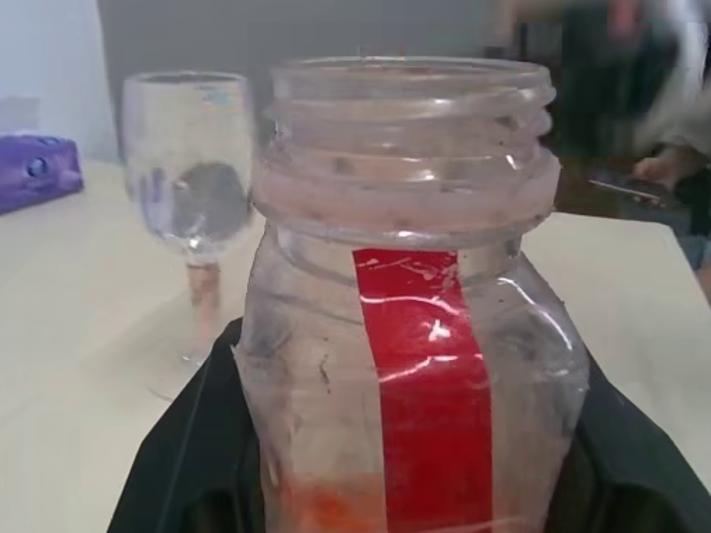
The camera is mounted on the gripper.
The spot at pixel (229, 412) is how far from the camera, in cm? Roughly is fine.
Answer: 7 cm.
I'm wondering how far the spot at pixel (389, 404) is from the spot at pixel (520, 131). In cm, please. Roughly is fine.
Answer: 3 cm.
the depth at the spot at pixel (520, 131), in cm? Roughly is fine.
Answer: 6 cm.
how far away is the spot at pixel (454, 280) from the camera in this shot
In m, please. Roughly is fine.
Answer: 0.07 m.
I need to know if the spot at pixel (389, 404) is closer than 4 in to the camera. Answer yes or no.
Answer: Yes.
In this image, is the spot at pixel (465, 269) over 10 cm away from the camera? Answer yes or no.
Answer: No.
